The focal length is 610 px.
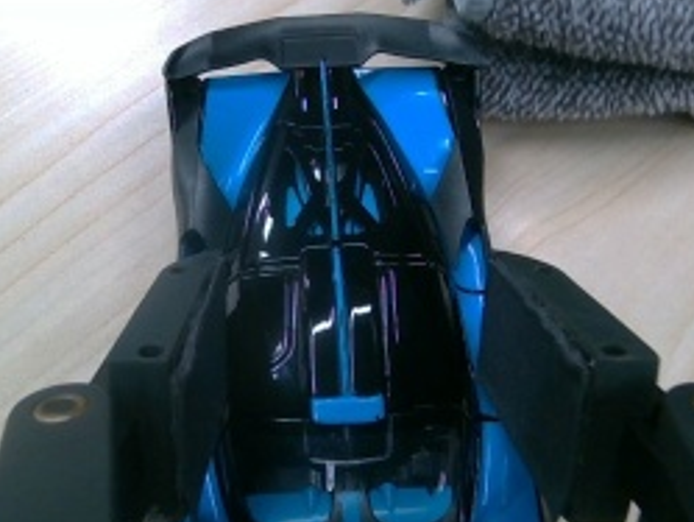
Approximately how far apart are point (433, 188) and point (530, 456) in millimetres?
47

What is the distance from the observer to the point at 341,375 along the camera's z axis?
0.083 m

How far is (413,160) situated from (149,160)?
7.9 centimetres

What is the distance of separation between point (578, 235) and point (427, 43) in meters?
0.062

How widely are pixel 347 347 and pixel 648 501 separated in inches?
1.54

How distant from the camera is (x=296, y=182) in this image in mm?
102

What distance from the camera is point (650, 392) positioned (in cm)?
6.9

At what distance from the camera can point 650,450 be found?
6.6 centimetres

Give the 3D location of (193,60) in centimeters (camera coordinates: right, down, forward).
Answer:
(-3.1, -4.0, 11.8)

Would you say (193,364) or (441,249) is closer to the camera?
(193,364)

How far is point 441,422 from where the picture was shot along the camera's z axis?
88 mm

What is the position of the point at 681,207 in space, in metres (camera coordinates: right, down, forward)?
(0.083, -0.013, 0.157)

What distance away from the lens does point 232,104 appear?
4.54 inches

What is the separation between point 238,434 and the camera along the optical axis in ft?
0.283

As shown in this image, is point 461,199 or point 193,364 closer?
point 193,364

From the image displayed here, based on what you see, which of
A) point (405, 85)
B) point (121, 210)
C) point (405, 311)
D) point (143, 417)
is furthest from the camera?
point (121, 210)

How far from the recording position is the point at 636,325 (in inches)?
5.57

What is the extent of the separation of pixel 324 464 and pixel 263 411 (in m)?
0.011

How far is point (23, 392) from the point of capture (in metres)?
0.126

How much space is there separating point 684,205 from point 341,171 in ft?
0.330

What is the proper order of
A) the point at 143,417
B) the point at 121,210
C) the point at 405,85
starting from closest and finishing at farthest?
the point at 143,417
the point at 405,85
the point at 121,210

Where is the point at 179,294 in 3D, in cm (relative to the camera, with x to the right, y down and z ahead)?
(-2.3, 0.5, 8.3)

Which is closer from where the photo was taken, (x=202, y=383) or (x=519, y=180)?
(x=202, y=383)
